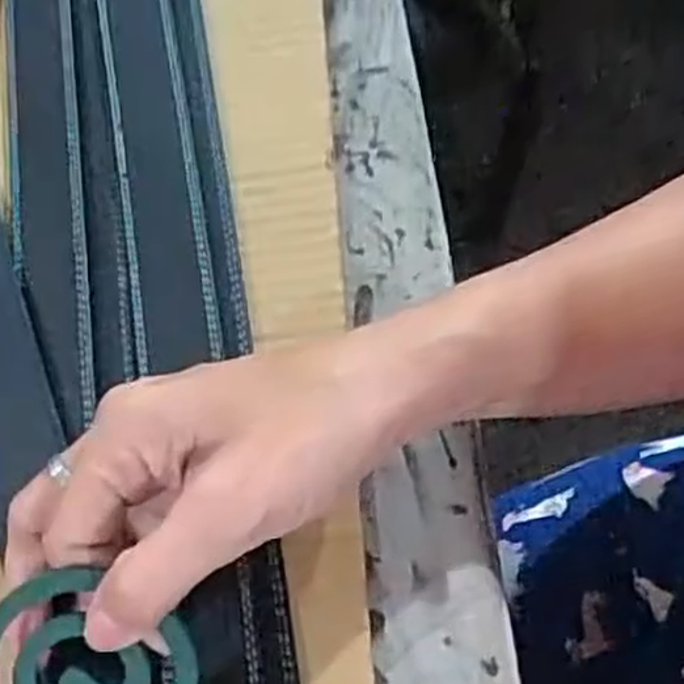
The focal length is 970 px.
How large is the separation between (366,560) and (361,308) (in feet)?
0.323

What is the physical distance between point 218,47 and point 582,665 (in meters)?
0.307

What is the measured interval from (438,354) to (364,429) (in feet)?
0.104

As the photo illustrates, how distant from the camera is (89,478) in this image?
26.5 cm

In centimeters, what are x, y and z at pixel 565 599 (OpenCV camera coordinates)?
(9.9, 11.4, 42.5)

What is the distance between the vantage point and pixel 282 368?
0.894 feet

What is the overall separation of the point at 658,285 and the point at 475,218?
3.878 feet

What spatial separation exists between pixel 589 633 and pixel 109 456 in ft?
0.804

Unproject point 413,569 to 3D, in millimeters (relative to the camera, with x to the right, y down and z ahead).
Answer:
(24, 75, 317)

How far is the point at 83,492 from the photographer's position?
0.872ft

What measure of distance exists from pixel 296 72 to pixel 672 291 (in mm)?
196

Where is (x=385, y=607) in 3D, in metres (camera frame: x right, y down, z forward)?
(0.014, 0.087, 0.311)

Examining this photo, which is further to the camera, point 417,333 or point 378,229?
point 378,229

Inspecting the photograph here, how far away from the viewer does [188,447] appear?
0.262 meters

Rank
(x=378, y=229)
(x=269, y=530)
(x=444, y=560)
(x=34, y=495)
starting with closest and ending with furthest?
(x=269, y=530) → (x=34, y=495) → (x=444, y=560) → (x=378, y=229)

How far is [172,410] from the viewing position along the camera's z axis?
0.267 m

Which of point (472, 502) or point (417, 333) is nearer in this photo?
point (417, 333)

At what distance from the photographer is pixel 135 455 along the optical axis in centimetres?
26.2

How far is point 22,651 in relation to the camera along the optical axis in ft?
0.877

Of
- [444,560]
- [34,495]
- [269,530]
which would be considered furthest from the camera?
[444,560]

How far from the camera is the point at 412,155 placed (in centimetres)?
41.0

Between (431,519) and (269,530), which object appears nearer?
(269,530)

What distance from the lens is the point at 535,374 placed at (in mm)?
309
